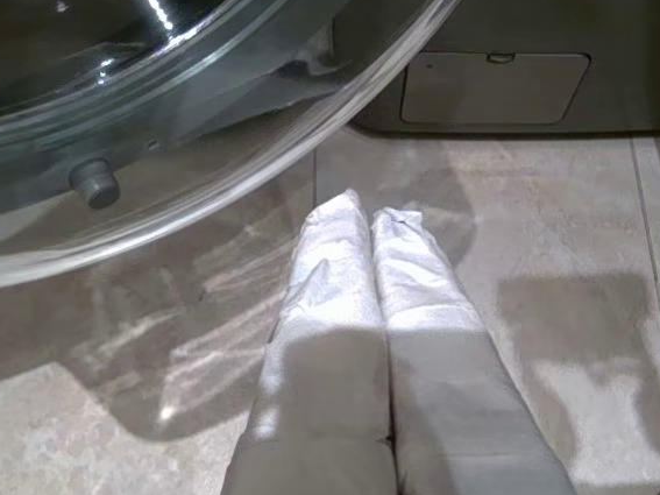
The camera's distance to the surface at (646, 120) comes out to 78 centimeters.
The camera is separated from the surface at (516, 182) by 79 centimeters.
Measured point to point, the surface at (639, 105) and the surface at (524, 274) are 20 centimeters apart.
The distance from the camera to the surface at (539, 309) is 73 centimeters.
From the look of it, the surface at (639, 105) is 75 centimeters from the camera.
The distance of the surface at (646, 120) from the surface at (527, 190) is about 13 centimeters.
